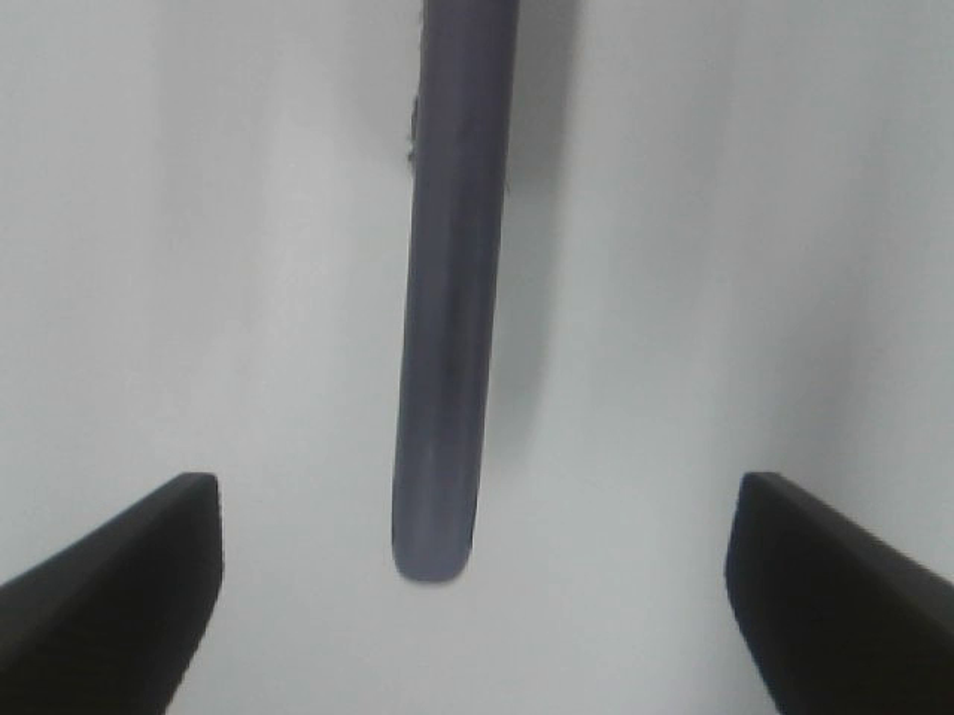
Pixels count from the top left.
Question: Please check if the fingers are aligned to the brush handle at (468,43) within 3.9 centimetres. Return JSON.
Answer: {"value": false}

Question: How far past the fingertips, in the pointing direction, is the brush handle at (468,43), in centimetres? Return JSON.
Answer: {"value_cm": 13.1}

